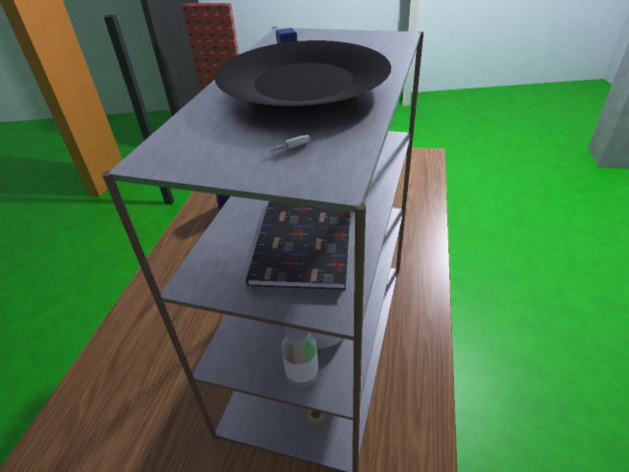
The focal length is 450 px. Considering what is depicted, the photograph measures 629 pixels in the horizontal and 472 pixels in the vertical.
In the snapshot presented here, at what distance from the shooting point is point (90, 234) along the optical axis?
8.397ft

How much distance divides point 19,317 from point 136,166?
2129 mm

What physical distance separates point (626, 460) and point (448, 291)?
1108 mm

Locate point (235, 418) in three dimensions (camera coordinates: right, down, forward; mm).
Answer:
(-135, 311, 765)

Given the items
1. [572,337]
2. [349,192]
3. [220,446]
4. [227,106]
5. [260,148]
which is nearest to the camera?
[349,192]

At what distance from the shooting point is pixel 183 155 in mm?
434

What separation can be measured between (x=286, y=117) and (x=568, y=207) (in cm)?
250.9

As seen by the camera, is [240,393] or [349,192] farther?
[240,393]

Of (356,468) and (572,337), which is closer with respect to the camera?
(356,468)

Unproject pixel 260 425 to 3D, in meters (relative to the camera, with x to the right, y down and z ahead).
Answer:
(-0.090, 0.318, 0.754)

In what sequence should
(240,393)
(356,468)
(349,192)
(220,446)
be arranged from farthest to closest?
(240,393) > (220,446) > (356,468) > (349,192)

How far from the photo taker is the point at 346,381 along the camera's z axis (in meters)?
0.62

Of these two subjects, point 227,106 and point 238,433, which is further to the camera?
point 238,433

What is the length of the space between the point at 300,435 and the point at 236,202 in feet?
1.30

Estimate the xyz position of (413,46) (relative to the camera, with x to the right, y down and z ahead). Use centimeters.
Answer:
(14.1, -27.0, 63.9)

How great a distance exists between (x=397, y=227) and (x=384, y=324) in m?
0.20

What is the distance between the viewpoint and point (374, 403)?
0.78 m

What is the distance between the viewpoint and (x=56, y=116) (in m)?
2.50

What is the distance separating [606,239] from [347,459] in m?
2.20

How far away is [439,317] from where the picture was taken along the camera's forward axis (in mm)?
917

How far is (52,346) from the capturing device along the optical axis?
6.460ft

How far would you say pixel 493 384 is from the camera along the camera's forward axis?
1724 millimetres

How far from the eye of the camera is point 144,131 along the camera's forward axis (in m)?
2.42
